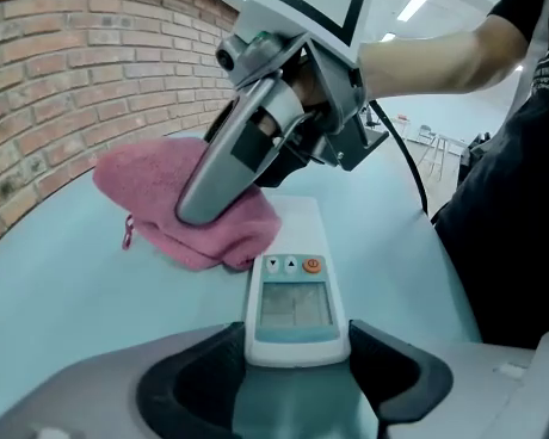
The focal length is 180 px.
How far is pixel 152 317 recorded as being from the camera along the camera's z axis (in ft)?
0.347

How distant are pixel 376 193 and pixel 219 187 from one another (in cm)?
23.3

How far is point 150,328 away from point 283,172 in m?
0.166

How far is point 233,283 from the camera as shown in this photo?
0.431 feet

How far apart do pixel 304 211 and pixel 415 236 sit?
137 millimetres

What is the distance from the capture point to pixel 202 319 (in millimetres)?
107

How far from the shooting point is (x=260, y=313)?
0.309ft

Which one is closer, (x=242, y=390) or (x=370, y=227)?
(x=242, y=390)

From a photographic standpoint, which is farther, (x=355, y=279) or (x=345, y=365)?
(x=355, y=279)

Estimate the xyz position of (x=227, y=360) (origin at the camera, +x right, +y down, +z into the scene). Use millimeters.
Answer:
(-22, 59, 64)

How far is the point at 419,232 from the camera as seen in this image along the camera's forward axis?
0.571ft

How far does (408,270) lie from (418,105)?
205.85 inches

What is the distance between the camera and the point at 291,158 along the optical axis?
161 mm

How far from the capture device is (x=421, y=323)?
0.302ft

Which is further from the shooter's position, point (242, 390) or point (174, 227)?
point (174, 227)

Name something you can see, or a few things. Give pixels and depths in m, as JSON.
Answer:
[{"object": "remote control", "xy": [294, 304], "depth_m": 0.096}, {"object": "pink cloth", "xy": [202, 246], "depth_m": 0.130}]

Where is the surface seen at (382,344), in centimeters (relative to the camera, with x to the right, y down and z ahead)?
(4.1, 4.9, 5.4)

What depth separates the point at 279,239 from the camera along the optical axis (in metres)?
0.129
